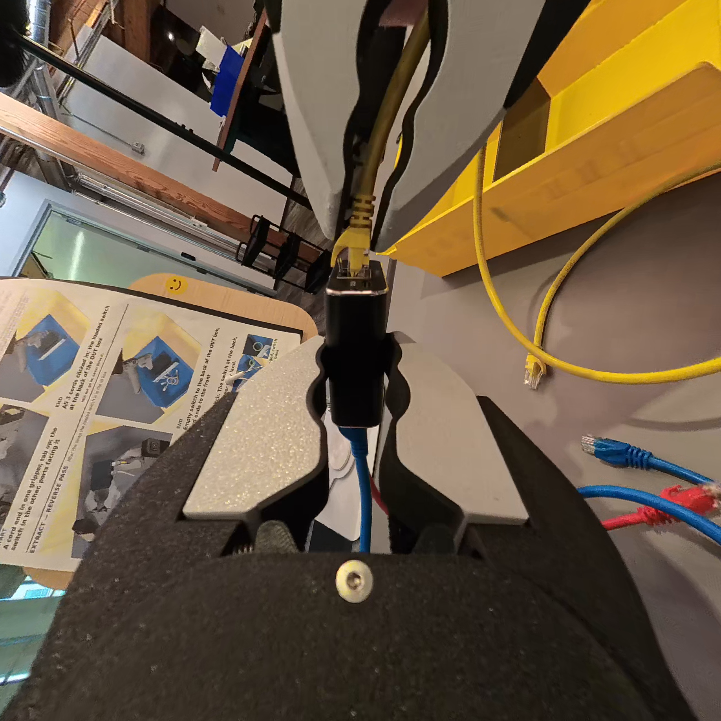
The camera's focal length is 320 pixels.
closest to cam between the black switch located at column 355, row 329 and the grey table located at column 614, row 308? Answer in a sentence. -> Comparing how far the black switch located at column 355, row 329 and the grey table located at column 614, row 308 are from the camera, the nearer is the black switch.
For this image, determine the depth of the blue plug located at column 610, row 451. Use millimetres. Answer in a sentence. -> The blue plug located at column 610, row 451 is at a depth of 216 millimetres.
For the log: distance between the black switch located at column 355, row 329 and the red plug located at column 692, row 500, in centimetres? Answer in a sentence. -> The estimated distance from the red plug located at column 692, row 500 to the black switch located at column 355, row 329 is 21.4 centimetres.
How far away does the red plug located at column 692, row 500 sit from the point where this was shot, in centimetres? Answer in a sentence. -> Looking through the camera, the red plug located at column 692, row 500 is about 17.5 centimetres away.
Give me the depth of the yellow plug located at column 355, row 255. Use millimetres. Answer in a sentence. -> The yellow plug located at column 355, row 255 lies at roughly 114 millimetres from the camera.
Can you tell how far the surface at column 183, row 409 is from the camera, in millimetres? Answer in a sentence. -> The camera is separated from the surface at column 183, row 409 by 356 millimetres.
